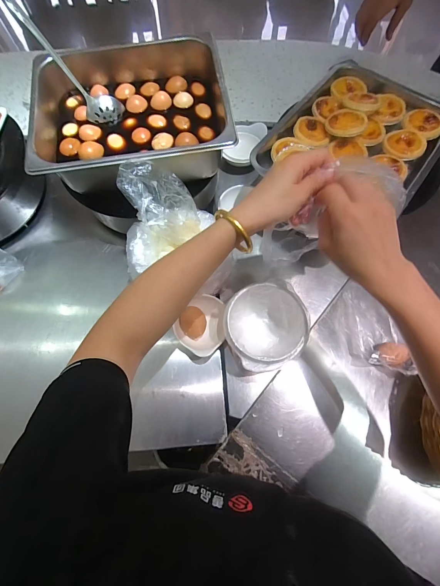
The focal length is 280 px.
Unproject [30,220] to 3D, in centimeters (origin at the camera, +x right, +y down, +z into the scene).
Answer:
(-41.2, -15.9, 61.0)

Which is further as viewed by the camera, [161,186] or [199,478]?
[161,186]

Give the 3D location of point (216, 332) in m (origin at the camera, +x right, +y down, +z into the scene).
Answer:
(-0.006, 0.074, 0.525)

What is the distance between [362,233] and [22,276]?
24.28 inches

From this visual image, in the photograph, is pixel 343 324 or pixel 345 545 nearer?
pixel 345 545

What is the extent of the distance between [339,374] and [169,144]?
511 mm

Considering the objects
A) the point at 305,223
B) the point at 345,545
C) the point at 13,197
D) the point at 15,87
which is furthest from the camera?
the point at 15,87

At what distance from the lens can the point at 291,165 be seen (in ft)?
1.045

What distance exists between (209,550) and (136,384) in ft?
1.075

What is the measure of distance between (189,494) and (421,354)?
26.5 cm

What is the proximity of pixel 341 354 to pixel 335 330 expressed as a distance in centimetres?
4.6

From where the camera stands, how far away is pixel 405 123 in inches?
20.70

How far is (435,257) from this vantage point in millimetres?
582

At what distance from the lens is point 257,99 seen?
0.713 m

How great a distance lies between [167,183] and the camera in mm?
450

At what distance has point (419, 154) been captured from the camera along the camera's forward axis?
0.493 meters

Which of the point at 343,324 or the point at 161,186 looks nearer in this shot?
the point at 161,186

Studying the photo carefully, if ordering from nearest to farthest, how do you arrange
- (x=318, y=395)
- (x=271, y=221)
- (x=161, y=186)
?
(x=271, y=221) → (x=161, y=186) → (x=318, y=395)

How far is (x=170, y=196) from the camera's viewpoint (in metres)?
0.462

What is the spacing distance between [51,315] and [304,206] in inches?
19.84

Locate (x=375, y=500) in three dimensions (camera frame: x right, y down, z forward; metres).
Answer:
(0.249, 0.332, 0.449)

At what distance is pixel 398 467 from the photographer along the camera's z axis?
18.34 inches

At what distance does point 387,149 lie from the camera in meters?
0.506
